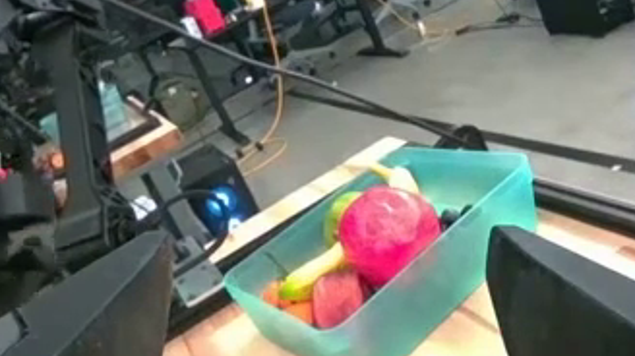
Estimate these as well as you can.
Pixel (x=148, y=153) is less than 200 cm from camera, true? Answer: yes
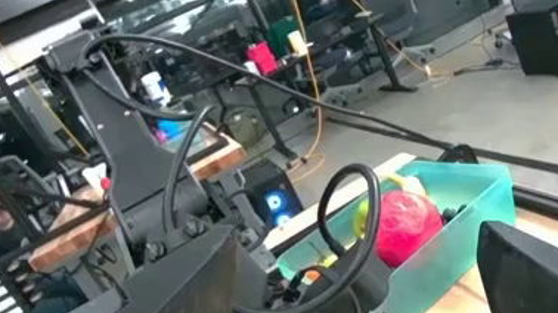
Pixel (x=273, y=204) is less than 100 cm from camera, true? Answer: no
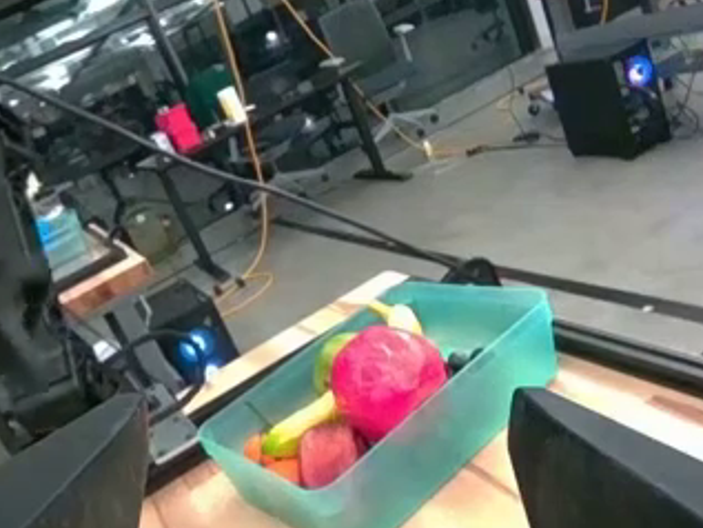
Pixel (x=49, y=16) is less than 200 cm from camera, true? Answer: no
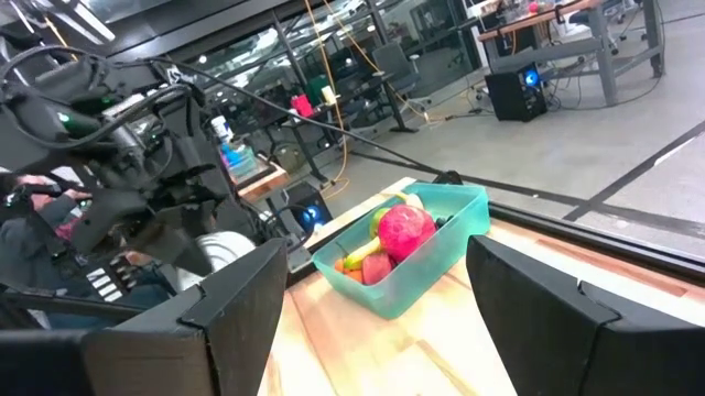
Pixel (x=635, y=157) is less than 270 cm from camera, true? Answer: yes
